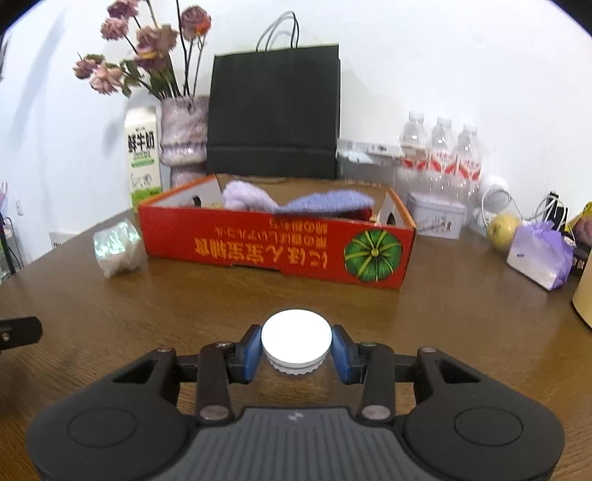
(1) how far away is the point at (313, 125) from the camera in this shot
Use a full sentence.
Solution: The point at (313, 125) appears at a camera distance of 42.8 cm.
(2) In terms of distance to the camera, which is greater: the apple at (503, 227) or the white ribbed cap at (296, 339)? Use a full sentence.
Solution: Between the apple at (503, 227) and the white ribbed cap at (296, 339), the greater distance from the camera belongs to the apple.
(3) which of the red cardboard box at (274, 246) and the small tin at (437, 216) does the camera see from farther away
Use a full sentence.
Solution: Of the red cardboard box at (274, 246) and the small tin at (437, 216), the more remote from the camera is the small tin.
(4) Tell me how far into the scene the point at (409, 167) sits, measured from the camera. Use a full sentence.
Solution: Seen from the camera, the point at (409, 167) lies at a depth of 47.4 cm.
(5) Distance from camera: which is greater, the point at (263, 444) or the point at (430, 300)? Use a full sentence.
Solution: Given the point at (263, 444) and the point at (430, 300), the farther one from the lens is the point at (430, 300).
(6) Which sits in front relative to the camera, the point at (211, 192) or the point at (313, 211)? Use a full sentence.
Solution: Between the point at (211, 192) and the point at (313, 211), the one closer to the camera is the point at (313, 211).
(7) How far is the point at (313, 125) to the point at (409, 167)? Use a full sentence.
Solution: A string stretched from the point at (313, 125) to the point at (409, 167) would measure 19.8 cm.
